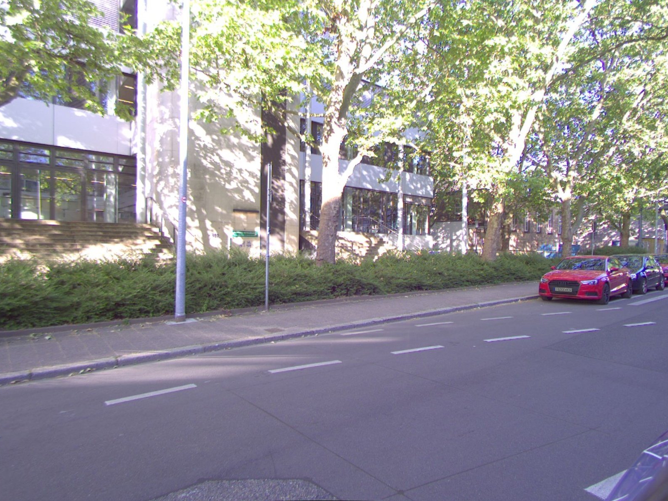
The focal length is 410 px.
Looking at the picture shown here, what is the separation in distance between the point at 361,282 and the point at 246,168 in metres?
9.00

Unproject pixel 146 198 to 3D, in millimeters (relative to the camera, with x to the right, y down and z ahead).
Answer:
(-7766, -2042, 16901)

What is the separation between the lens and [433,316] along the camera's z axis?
966cm

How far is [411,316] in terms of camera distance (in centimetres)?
964

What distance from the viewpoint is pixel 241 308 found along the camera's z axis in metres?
8.99

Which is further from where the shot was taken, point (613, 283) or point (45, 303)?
point (613, 283)

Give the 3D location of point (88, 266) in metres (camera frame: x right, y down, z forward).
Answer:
(-4.91, 0.30, 8.18)

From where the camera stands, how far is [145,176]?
17320mm

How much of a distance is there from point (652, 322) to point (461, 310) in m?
3.86

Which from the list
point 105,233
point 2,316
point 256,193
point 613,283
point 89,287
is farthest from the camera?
point 256,193

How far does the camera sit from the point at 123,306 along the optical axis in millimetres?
7544

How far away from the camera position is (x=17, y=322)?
6653 millimetres

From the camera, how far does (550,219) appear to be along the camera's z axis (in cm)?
5666

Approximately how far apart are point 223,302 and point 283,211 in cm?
1078

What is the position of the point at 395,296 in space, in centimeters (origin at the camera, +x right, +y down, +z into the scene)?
(175, 128, 1201)

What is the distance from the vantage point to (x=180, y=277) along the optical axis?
25.8 feet

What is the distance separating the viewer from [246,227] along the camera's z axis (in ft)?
59.1

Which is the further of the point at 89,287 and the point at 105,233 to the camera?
the point at 105,233

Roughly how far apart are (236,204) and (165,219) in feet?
9.68

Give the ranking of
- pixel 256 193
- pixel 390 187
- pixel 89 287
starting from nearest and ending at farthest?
pixel 89 287 → pixel 256 193 → pixel 390 187

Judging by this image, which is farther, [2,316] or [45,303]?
[45,303]

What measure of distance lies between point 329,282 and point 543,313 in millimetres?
5251

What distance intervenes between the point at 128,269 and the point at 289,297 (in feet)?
11.9
